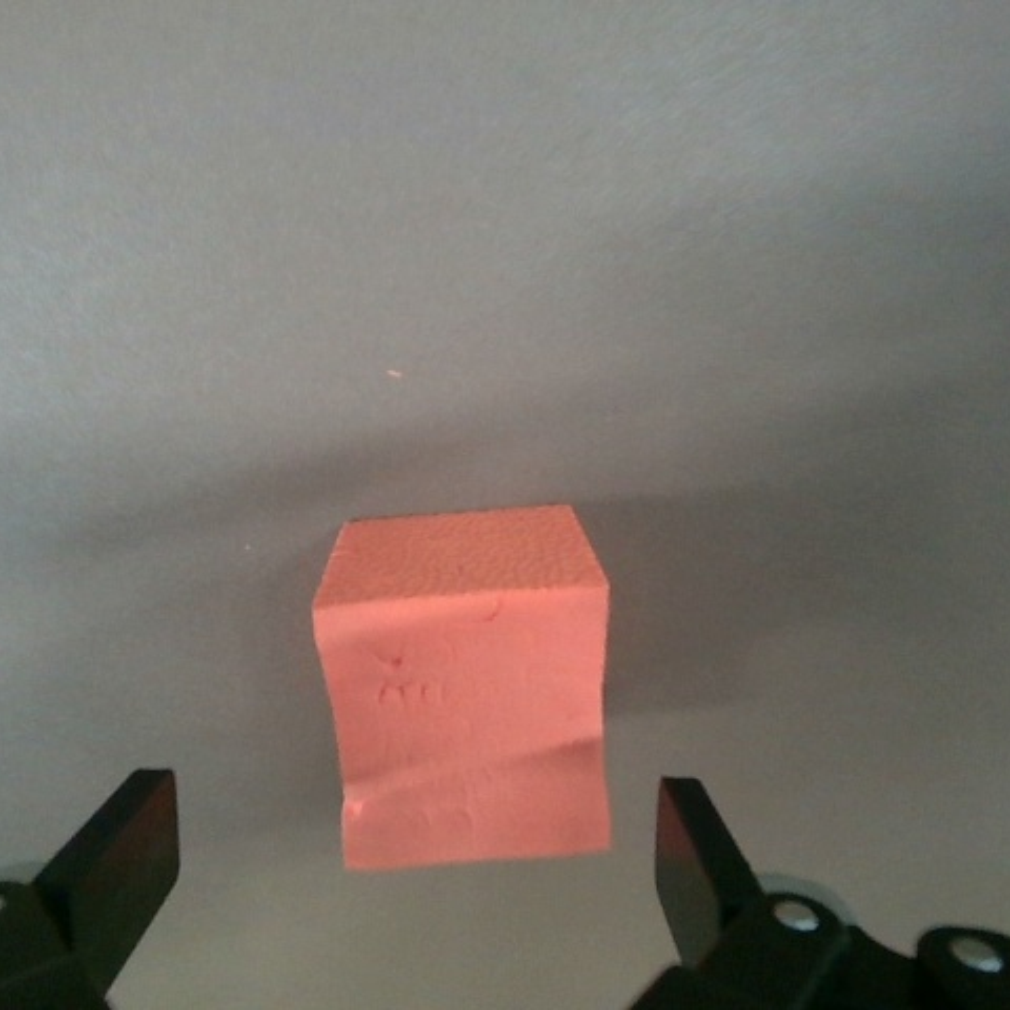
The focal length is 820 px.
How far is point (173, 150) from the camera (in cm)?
18.9
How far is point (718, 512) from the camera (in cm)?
21.6
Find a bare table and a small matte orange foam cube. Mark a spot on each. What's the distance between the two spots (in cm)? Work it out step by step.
Bare table: at (419, 234), depth: about 19.6 cm
Small matte orange foam cube: at (468, 693), depth: about 16.5 cm
Offset across the image: about 10.4 cm
Depth offset = 19.6 - 16.5 = 3.1 cm
Distance = sqrt(offset across the image^2 + depth offset^2) = sqrt(10.4^2 + 3.1^2) = 10.9 cm
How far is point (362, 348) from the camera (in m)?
0.203
